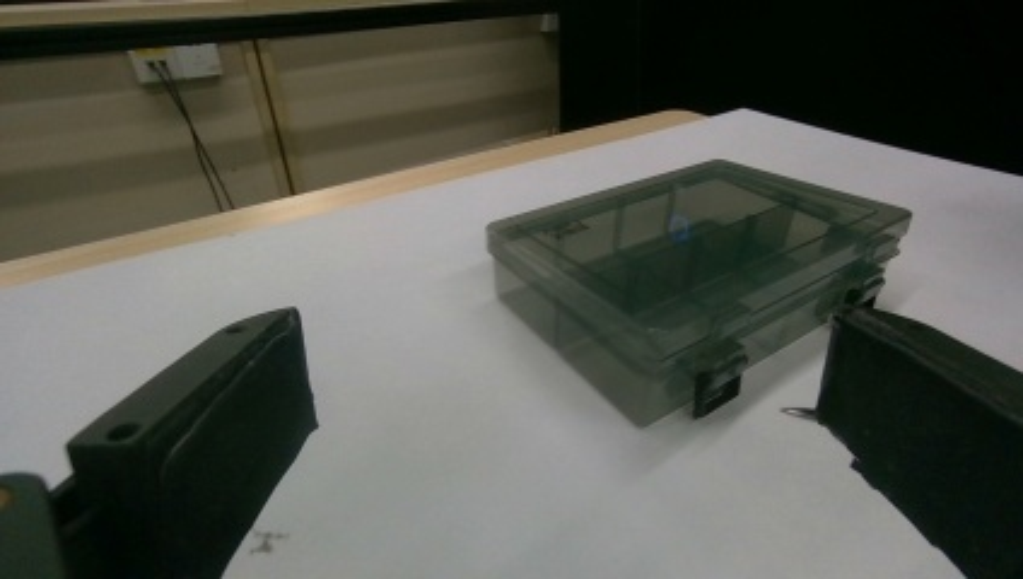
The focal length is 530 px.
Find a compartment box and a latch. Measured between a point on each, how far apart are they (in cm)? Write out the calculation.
Compartment box: at (698, 273), depth ≈ 31.3 cm
Latch: at (720, 387), depth ≈ 23.6 cm
Offset across the image ≈ 5.6 cm
Depth offset = 31.3 - 23.6 = 7.7 cm
Distance = √(offset across the image² + depth offset²) = √(5.6² + 7.7²) = 9.5 cm
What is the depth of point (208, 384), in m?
0.07
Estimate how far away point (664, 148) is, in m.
0.54
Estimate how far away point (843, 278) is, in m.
0.27
